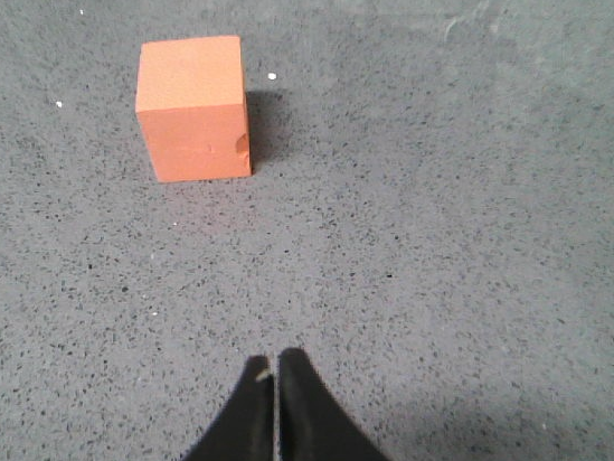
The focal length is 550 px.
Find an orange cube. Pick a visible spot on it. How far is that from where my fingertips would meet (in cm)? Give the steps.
Where the fingertips would meet: pixel (281, 394), depth ≈ 11.7 cm
Orange cube: pixel (195, 106), depth ≈ 30.0 cm
Forward = object depth - fingertip depth = 30.0 - 11.7 = 18.3 cm
Right of the fingertips ≈ -4.6 cm
Down from the fingertips ≈ -10.8 cm
Straight-line distance = sqrt(forward^2 + right^2 + down^2) = sqrt(18.3^2 + (-4.6)^2 + (-10.8)^2) = 21.7 cm
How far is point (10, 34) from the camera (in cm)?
44.7
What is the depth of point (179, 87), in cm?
30.9
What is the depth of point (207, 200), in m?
0.34
